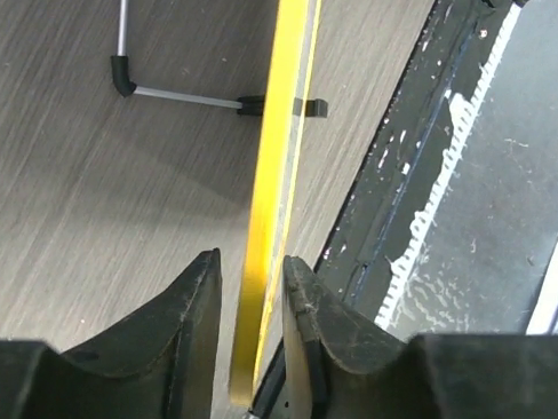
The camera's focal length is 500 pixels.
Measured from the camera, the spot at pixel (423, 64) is 49.7 cm away.
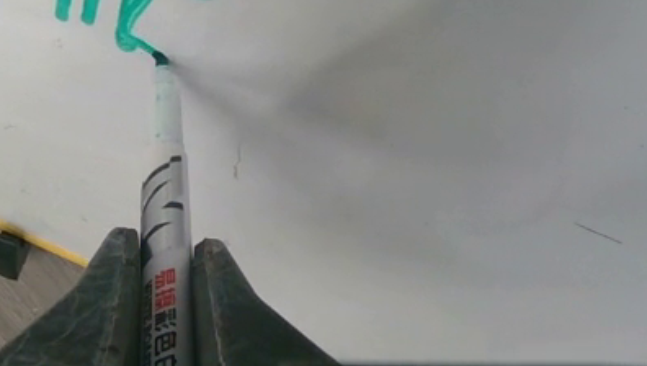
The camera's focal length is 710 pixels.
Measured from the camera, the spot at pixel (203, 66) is 17.6 cm away.
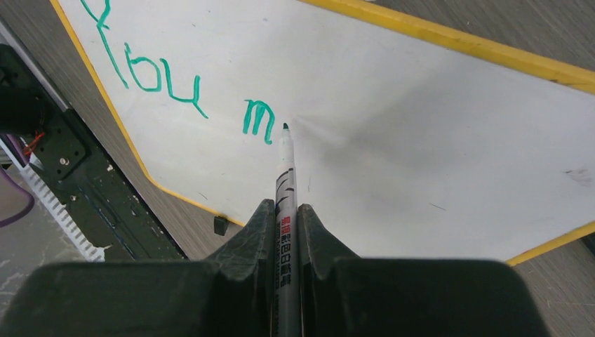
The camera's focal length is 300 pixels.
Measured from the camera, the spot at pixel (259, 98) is 18.7 cm away.
